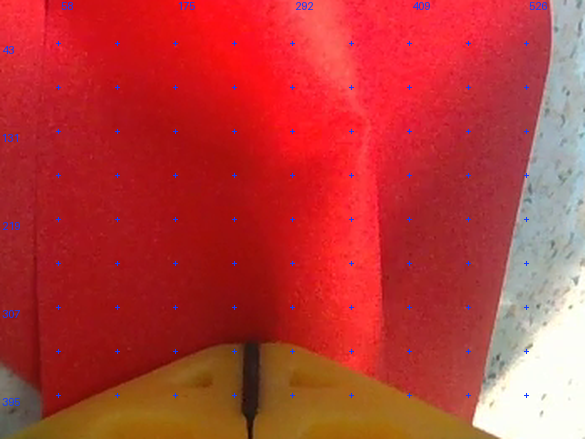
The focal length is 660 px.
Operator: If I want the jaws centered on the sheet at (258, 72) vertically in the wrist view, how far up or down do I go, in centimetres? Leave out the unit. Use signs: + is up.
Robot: 4.5
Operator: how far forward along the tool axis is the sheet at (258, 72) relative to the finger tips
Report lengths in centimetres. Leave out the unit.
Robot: 0.5
